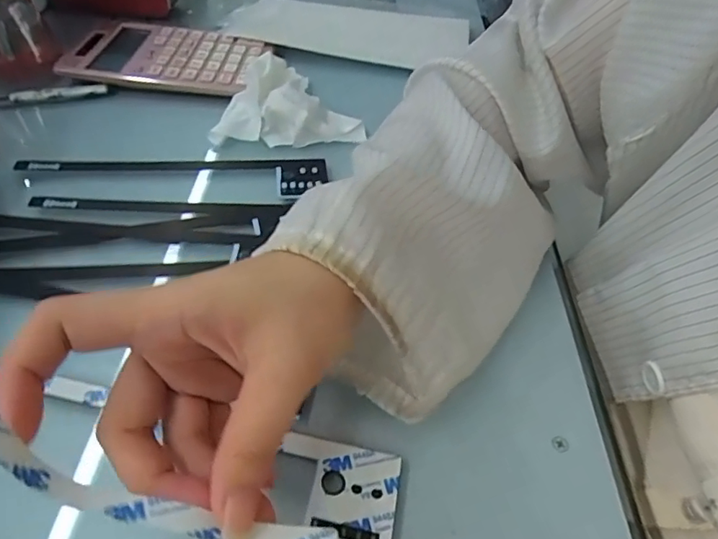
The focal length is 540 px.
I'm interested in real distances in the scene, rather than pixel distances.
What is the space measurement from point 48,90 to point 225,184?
0.200m

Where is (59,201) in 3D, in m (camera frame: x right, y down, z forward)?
(-0.200, -0.045, 0.345)

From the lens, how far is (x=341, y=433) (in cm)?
26.2

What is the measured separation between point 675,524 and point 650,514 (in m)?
0.011

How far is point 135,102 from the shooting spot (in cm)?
44.8

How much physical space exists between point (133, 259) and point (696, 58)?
1.016 feet

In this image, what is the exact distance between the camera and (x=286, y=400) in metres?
0.191

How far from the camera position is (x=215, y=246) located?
329 mm

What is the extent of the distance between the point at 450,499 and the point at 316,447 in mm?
63

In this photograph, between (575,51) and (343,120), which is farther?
(343,120)

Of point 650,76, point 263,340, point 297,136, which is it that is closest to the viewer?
point 263,340

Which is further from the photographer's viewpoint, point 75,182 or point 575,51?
point 75,182

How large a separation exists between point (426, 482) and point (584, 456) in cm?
7.7

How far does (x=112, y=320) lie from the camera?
18.2 centimetres

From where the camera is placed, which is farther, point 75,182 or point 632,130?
point 75,182

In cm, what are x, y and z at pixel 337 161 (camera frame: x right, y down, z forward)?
(-1.7, -8.1, 40.0)

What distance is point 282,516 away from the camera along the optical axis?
8.87 inches

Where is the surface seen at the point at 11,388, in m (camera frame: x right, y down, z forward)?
(-0.110, 0.037, 0.164)

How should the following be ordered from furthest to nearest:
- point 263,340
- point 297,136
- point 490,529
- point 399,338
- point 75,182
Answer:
point 297,136
point 75,182
point 490,529
point 399,338
point 263,340

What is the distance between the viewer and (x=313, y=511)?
229 millimetres

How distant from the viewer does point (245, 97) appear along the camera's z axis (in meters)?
0.422

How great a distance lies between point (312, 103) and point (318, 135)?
32 millimetres

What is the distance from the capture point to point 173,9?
0.561 m
